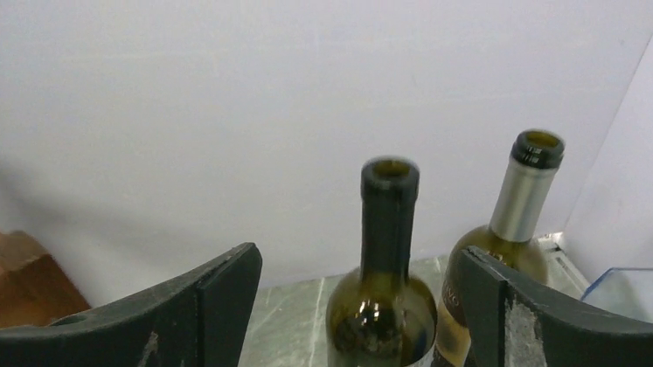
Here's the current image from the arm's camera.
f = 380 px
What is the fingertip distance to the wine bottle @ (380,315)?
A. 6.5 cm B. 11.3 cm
A
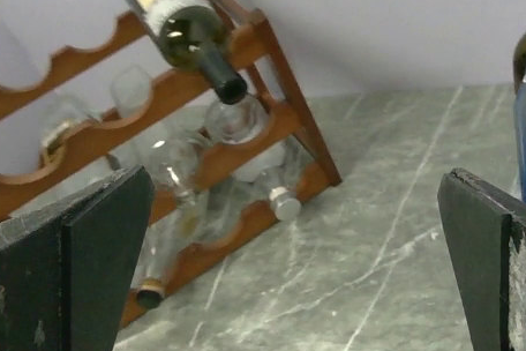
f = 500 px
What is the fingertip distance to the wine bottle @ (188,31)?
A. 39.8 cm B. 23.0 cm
A
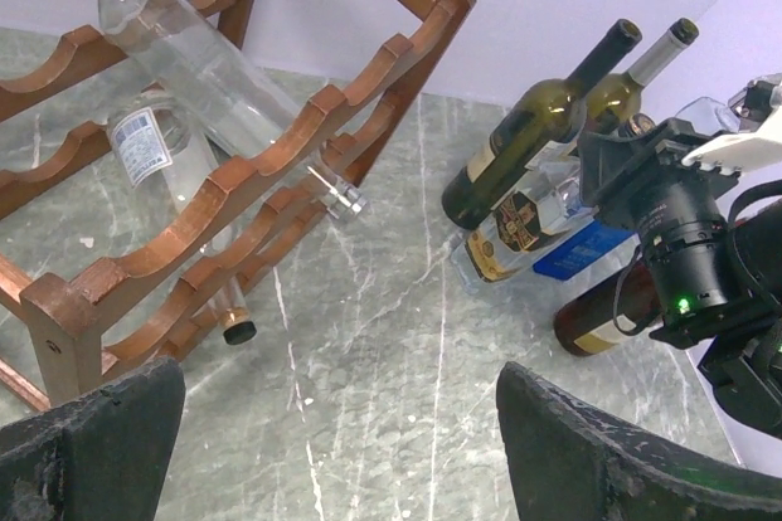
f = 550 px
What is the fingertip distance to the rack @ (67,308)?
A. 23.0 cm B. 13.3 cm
B
